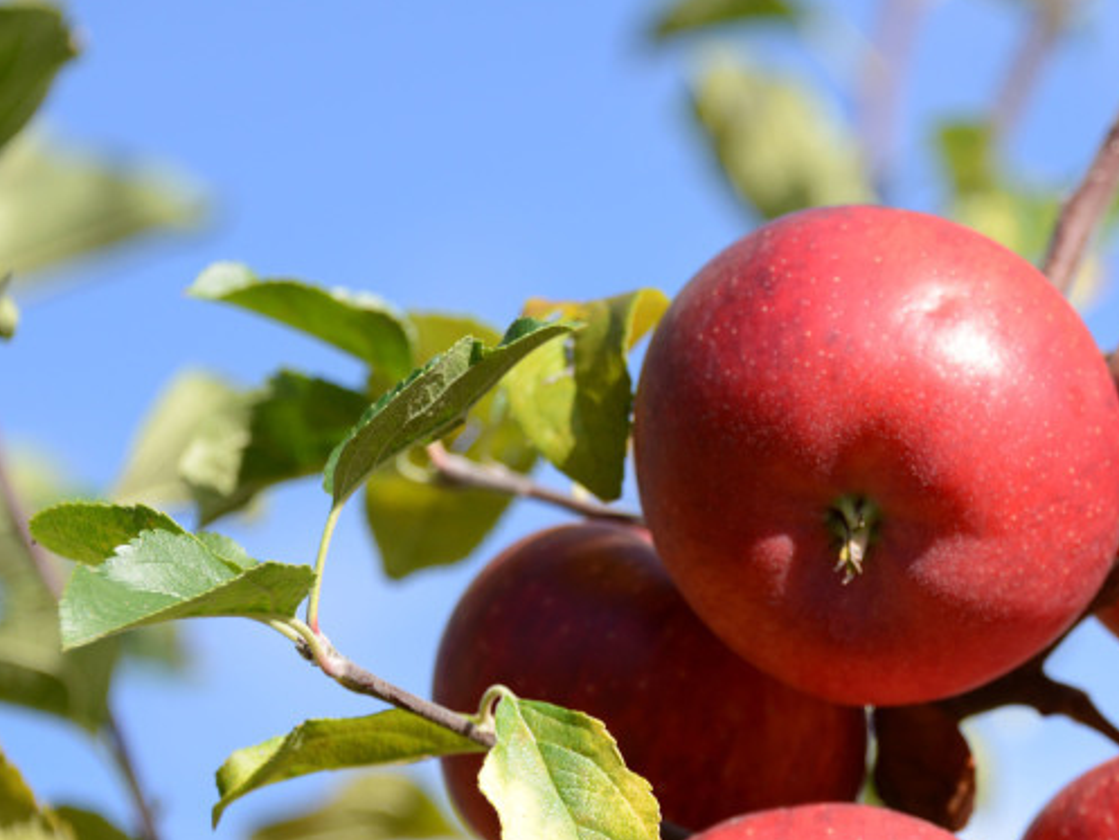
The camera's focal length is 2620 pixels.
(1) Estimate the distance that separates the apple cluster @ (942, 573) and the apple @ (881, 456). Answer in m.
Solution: 0.020 m
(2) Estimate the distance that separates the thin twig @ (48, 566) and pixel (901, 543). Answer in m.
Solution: 0.212 m
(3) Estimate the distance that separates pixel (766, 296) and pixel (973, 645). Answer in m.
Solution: 0.061 m
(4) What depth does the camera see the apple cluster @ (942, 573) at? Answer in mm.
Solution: 393 mm
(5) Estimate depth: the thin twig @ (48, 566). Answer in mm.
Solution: 523 mm
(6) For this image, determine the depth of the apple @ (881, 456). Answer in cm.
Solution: 38.8 cm
